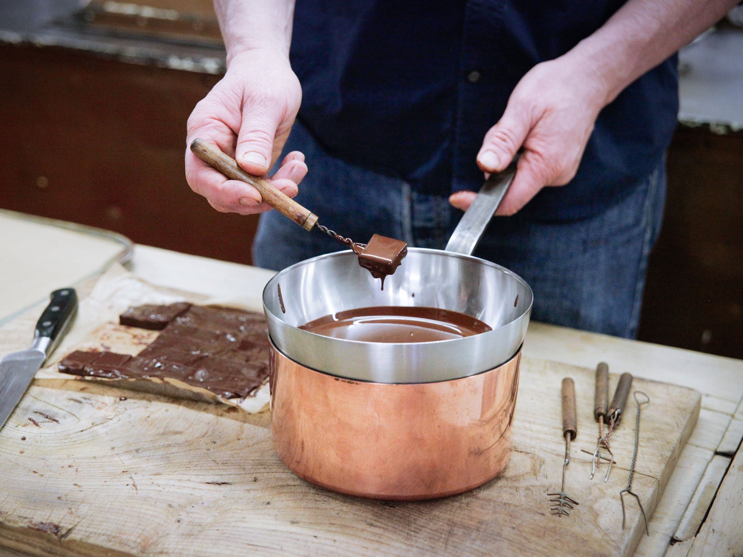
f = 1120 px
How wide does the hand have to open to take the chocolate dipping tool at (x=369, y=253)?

0.5in

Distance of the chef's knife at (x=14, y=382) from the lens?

35.7in

